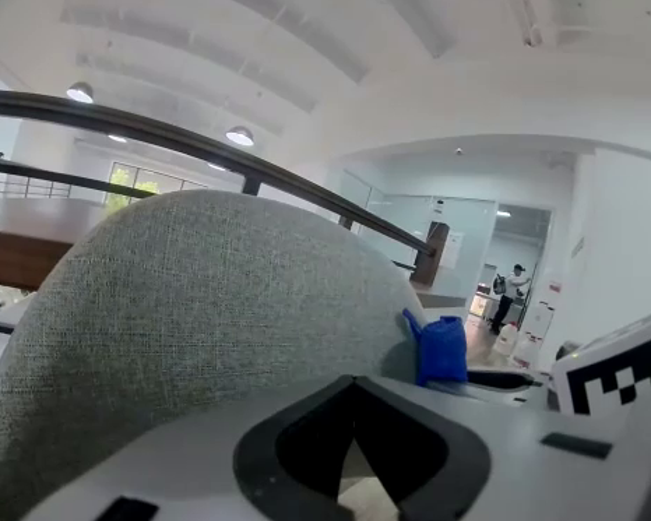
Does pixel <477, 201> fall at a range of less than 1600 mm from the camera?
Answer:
no
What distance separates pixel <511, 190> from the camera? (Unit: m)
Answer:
Close to 2.602 m.
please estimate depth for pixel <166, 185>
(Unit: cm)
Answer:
I'd estimate 591.2 cm.
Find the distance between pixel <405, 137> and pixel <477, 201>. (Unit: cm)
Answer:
Somewhere around 206.3 cm.
